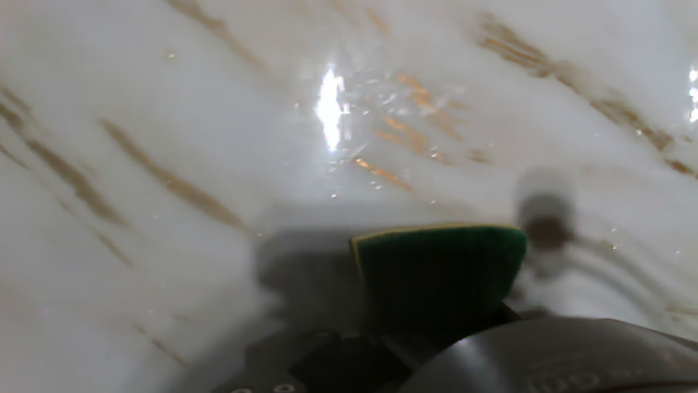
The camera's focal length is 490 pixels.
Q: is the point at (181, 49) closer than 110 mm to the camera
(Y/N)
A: N
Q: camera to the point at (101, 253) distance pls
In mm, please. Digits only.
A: 203
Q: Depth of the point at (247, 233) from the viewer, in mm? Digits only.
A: 208
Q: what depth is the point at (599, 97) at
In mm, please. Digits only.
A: 218
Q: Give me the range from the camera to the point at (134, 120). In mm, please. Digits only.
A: 202
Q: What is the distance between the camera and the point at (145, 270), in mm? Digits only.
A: 205
